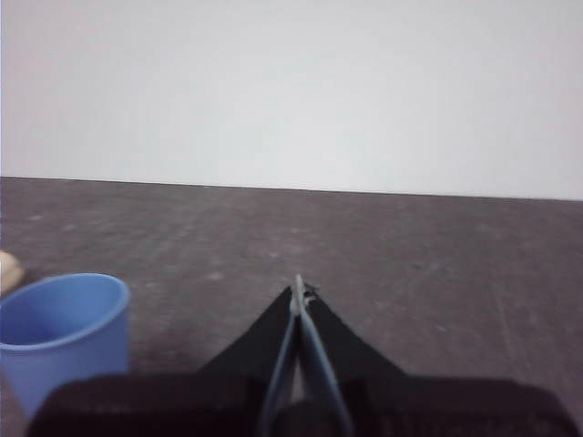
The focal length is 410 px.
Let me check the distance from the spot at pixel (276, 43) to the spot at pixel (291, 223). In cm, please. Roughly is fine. 31
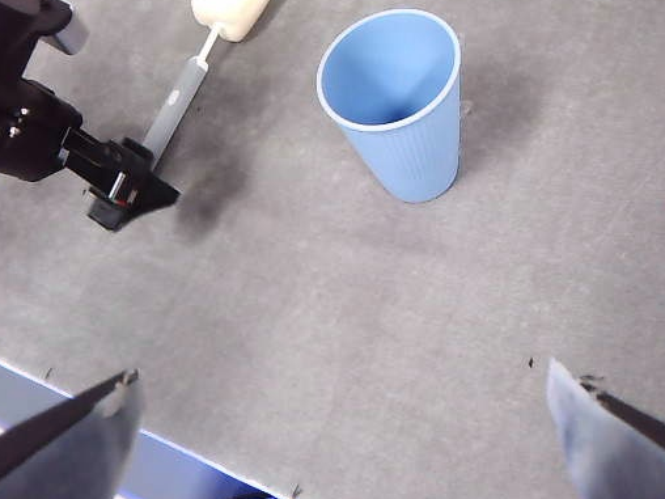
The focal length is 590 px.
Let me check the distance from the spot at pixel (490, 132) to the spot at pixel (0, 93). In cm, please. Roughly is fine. 31
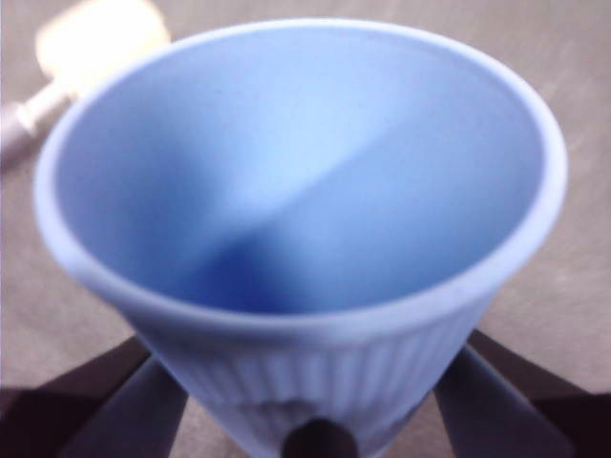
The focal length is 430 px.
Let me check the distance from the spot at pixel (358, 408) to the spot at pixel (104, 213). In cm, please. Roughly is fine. 6
